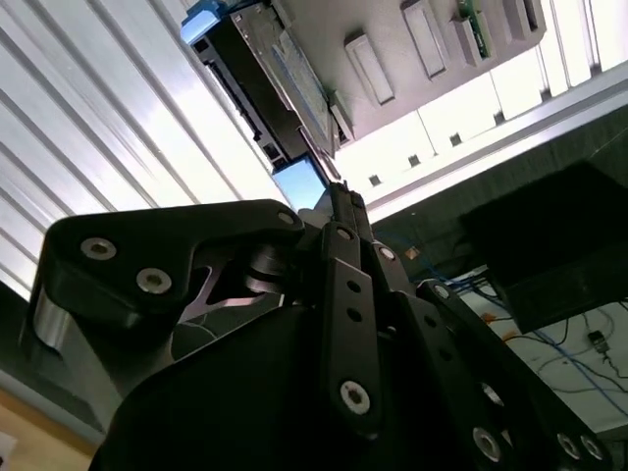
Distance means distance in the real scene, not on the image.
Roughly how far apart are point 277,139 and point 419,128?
0.194m

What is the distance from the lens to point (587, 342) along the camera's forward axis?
5.009ft

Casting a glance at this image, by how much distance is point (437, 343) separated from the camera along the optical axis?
3.40 inches

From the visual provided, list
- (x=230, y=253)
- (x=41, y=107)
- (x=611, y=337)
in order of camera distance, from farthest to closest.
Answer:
1. (x=611, y=337)
2. (x=41, y=107)
3. (x=230, y=253)

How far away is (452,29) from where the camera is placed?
0.286 metres

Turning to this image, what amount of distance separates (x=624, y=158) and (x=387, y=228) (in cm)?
74.4

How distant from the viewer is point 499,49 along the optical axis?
11.59 inches

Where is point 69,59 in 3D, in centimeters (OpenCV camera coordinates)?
(-19.6, -14.0, 30.9)

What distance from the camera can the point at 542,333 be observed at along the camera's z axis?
58.74 inches

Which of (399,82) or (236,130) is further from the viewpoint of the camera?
(236,130)

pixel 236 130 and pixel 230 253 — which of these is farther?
pixel 236 130

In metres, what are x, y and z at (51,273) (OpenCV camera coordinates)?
(-0.048, 0.007, 0.070)

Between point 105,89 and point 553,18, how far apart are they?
1.178ft

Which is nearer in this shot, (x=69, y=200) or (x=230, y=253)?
(x=230, y=253)

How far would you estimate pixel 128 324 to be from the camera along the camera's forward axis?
70 millimetres

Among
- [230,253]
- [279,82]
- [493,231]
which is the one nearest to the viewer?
[230,253]

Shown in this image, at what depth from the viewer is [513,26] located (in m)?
0.278

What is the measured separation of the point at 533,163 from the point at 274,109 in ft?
4.052

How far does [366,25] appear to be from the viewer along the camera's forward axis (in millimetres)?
286

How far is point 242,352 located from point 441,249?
1.382 m

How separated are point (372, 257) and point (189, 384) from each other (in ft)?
0.239

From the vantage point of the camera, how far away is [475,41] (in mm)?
273

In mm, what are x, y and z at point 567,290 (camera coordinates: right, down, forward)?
(674, 152, 1018)
